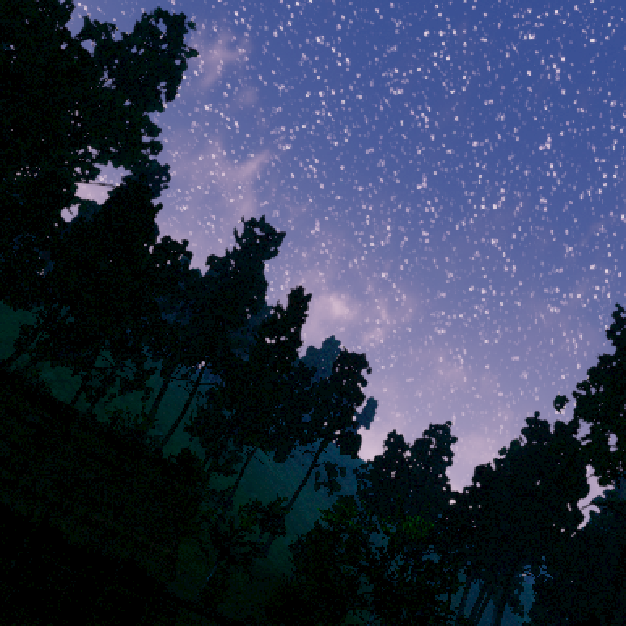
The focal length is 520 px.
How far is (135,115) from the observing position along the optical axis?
60.5m

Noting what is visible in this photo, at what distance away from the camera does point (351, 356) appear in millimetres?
77021

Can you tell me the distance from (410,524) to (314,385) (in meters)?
32.4

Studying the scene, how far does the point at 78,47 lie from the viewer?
48.8 meters

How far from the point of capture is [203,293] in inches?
3003

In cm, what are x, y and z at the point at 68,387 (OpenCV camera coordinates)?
(-3731, 1137, 7921)

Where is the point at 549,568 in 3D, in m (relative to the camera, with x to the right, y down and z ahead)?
(29.59, 31.99, 65.21)

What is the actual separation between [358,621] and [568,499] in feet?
102

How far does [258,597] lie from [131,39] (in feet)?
235

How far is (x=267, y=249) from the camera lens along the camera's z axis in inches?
3101

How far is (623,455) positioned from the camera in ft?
202

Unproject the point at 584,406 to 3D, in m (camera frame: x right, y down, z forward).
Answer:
(34.37, 11.86, 65.62)

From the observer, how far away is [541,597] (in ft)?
218

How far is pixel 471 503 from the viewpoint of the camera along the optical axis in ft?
218

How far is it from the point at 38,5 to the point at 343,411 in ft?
203

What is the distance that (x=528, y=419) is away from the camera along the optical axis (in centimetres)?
7841
